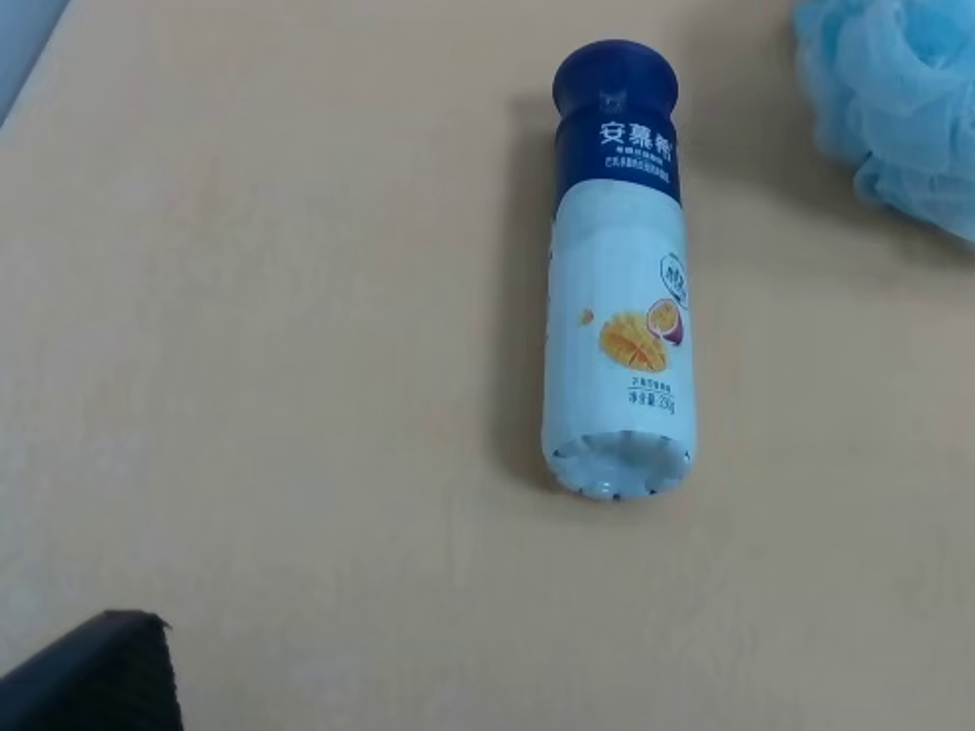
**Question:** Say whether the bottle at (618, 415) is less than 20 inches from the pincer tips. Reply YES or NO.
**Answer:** YES

